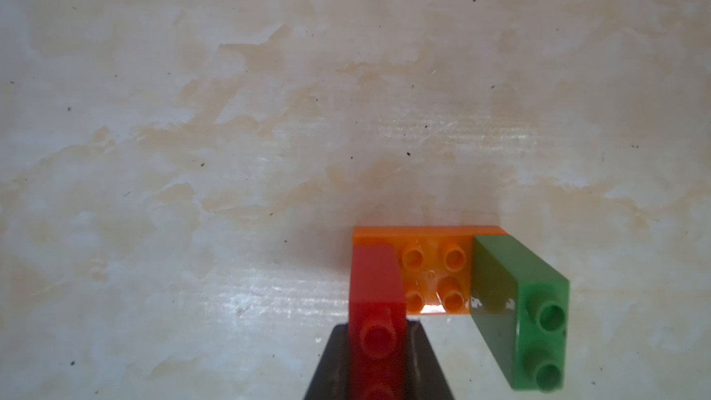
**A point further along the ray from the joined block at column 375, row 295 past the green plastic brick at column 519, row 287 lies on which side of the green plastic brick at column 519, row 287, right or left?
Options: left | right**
right

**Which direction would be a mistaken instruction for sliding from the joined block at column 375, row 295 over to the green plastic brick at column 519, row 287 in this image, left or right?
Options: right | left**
left

